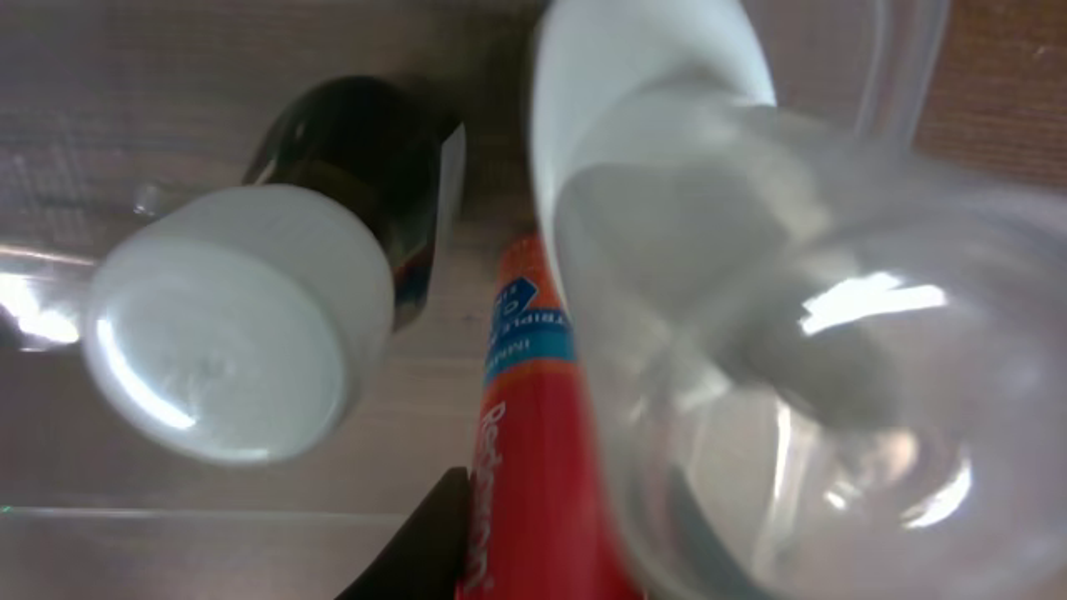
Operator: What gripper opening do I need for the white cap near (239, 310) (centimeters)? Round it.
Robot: 3 cm
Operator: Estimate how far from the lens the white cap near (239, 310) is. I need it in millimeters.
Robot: 56 mm
